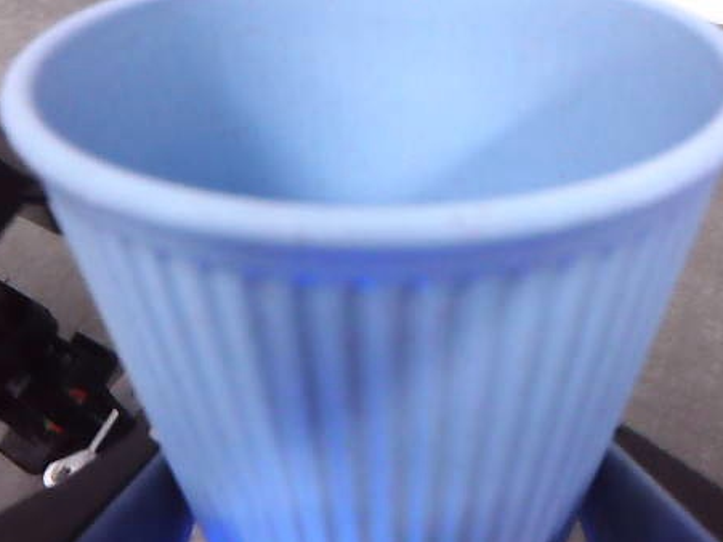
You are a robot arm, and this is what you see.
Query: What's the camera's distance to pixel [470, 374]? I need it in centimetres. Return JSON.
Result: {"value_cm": 6}
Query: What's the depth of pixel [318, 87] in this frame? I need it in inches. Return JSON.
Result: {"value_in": 5}
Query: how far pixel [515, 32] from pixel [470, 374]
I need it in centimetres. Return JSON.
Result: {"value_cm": 7}
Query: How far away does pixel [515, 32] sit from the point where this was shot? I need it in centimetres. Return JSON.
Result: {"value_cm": 11}
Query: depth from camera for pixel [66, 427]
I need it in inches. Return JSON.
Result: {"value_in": 14}
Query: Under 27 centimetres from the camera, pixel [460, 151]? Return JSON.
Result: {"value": true}
